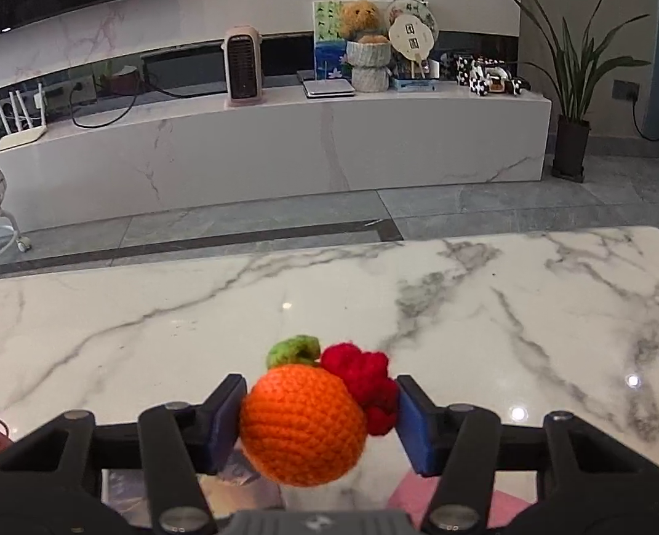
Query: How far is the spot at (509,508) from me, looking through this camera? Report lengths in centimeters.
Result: 18.6 centimeters
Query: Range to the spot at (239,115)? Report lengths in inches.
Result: 50.4 inches
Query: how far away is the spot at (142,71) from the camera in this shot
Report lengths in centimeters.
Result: 139.8 centimeters
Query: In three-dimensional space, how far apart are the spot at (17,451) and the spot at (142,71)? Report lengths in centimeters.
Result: 162.1 centimeters
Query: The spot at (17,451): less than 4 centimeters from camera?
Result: no
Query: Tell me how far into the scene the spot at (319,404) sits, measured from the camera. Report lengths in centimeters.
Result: 10.8 centimeters
